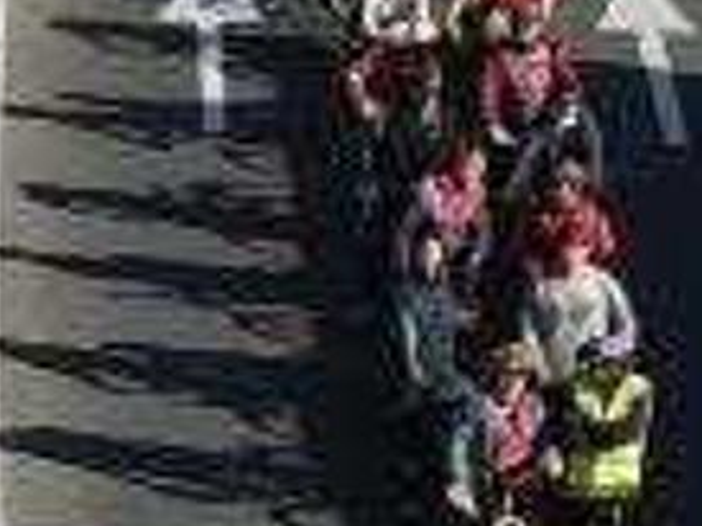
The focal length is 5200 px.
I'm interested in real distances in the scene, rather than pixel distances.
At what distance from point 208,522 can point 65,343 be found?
9.05ft

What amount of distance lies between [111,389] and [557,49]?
382 cm

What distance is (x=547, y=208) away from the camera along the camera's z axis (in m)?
28.1

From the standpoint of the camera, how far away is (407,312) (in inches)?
1162

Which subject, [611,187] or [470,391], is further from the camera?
[611,187]

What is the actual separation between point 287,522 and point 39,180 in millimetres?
5733

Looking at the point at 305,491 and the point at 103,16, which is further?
the point at 103,16

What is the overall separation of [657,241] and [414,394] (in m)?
3.83

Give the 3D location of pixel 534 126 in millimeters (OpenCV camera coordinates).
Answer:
(1092, -811, 30894)

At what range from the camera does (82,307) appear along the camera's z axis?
31.5 metres

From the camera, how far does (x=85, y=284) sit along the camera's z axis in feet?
105

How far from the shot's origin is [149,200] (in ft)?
109

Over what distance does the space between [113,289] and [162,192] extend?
178cm

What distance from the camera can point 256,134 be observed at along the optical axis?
34516mm

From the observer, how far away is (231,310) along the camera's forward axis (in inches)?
1239

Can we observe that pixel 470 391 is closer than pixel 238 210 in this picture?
Yes

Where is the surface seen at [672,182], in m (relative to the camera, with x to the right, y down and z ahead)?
(2.09, -0.52, 33.74)

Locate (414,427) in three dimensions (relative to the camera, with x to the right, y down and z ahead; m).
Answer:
(0.36, 0.93, 29.34)

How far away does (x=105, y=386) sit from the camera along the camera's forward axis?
99.5 feet

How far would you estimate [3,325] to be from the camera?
31203mm

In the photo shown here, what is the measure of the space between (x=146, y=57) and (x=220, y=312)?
497 centimetres
